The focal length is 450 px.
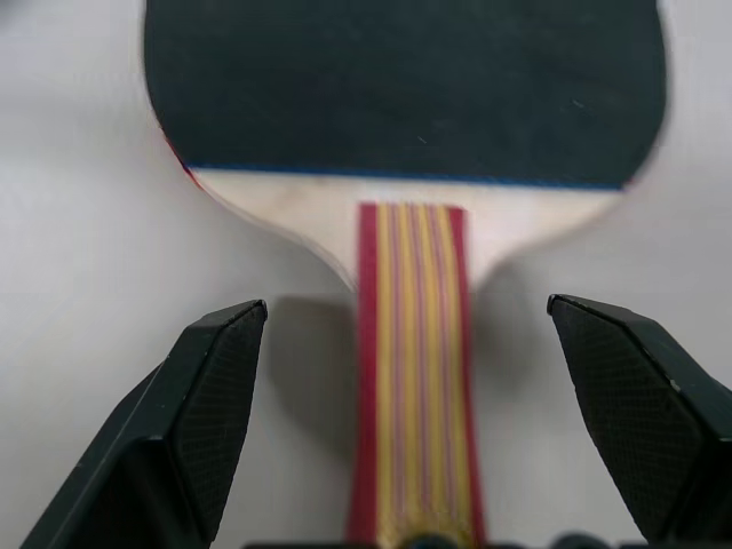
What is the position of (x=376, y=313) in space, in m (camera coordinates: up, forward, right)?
(-0.008, 0.094, 0.003)

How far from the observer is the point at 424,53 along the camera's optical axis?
0.123m

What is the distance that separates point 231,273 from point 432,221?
0.055 metres

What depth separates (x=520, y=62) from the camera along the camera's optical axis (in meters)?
0.125

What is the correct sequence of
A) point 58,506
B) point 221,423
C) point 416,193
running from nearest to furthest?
point 58,506, point 221,423, point 416,193

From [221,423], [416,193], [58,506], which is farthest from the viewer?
[416,193]

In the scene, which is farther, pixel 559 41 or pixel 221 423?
pixel 559 41

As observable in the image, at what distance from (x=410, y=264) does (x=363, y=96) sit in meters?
0.049

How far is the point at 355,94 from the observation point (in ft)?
0.389

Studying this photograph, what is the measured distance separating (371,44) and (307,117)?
2.8 cm

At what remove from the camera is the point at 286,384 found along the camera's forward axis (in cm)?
11.2

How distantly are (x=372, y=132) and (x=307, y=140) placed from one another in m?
0.017

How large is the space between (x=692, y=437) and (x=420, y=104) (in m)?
0.094

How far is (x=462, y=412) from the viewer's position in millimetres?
89

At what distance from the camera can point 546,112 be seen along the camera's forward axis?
0.122 m

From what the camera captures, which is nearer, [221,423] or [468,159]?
[221,423]

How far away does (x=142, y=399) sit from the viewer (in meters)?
0.064

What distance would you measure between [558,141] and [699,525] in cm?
9.2

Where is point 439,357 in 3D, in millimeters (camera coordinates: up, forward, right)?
(-17, 92, 16)

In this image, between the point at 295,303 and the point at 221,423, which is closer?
the point at 221,423

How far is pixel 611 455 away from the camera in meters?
0.079

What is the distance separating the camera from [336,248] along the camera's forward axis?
0.107 meters

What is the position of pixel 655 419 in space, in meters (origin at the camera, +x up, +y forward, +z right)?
(-0.022, 0.068, 0.044)
